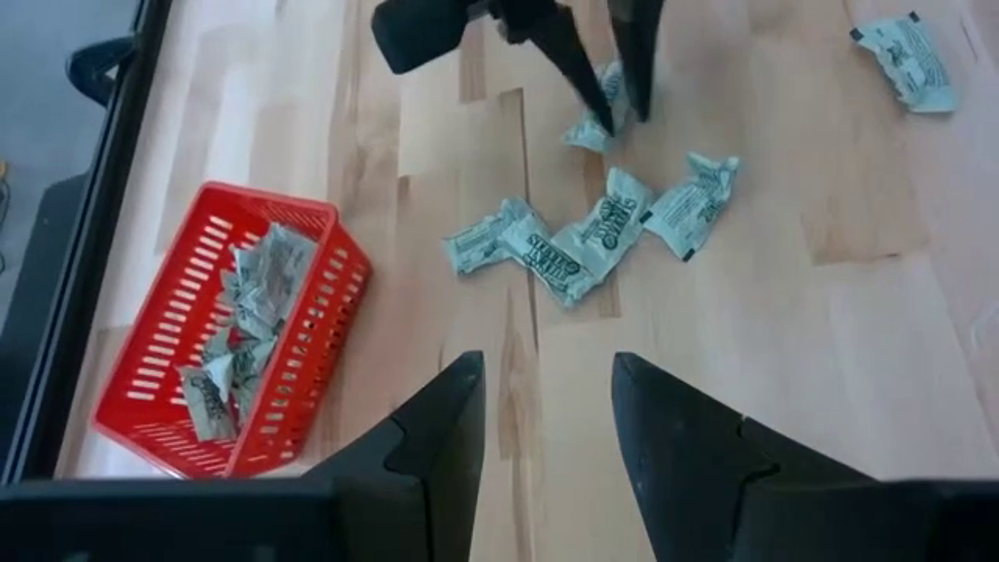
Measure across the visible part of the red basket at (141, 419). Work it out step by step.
Real span ≈ 11.6 cm
Edge pixels: (149, 295), (331, 373)
Span in the image = √((331 − 149)² + (373 − 295)²) = 198 px
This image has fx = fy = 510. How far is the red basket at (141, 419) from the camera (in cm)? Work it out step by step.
Depth = focal length × real span ÷ span in the image = 510 × 11.6 ÷ 198 = 29.9 cm
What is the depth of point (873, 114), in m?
0.236
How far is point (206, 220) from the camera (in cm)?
30.7
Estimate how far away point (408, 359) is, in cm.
28.2
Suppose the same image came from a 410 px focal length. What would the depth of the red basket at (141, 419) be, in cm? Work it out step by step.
Depth = focal length × real span ÷ span in the image = 410 × 11.6 ÷ 198 = 24.0 cm
